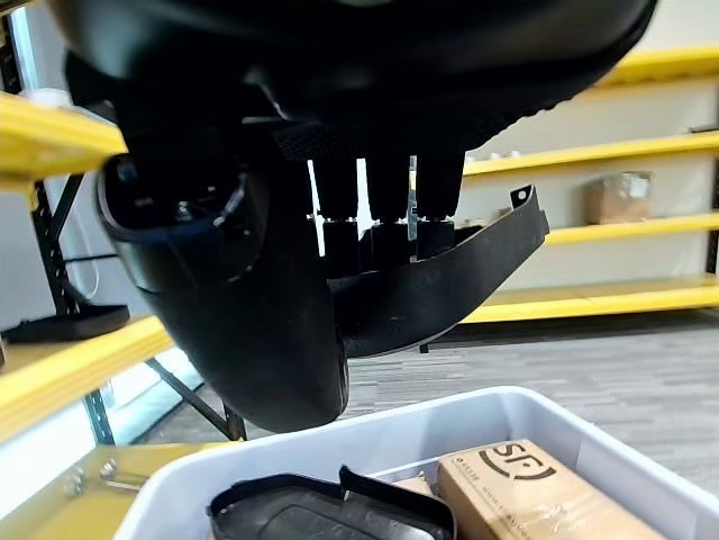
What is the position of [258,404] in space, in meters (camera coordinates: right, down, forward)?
(-0.023, 0.029, 0.079)

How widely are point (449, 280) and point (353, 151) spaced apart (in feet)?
0.160

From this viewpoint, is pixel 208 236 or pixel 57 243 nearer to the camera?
pixel 208 236

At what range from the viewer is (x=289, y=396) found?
79 mm

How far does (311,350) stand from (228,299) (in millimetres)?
22

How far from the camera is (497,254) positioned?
0.362 feet

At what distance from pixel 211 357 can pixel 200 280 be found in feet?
0.064

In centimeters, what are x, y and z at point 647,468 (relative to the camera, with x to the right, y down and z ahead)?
(23.1, 15.0, 26.7)

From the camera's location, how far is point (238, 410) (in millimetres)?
83

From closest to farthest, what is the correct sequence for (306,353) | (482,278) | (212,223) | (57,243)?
(212,223) < (306,353) < (482,278) < (57,243)

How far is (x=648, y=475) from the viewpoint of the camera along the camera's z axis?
10.46 inches

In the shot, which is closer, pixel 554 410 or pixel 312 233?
pixel 312 233

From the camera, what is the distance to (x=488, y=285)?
0.350 feet

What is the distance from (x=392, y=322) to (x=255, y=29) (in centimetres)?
6.9

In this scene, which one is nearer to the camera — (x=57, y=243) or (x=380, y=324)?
(x=380, y=324)

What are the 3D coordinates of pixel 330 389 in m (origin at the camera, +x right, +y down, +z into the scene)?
(-0.007, 0.027, 0.084)

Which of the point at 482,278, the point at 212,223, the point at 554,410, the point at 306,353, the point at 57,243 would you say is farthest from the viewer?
the point at 57,243

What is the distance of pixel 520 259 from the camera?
0.398 ft

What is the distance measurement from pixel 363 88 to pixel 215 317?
1.82 inches

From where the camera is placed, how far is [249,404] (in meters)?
0.079

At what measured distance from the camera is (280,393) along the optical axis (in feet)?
0.255

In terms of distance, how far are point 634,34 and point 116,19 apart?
68 mm

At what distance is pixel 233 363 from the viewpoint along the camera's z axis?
0.070 m
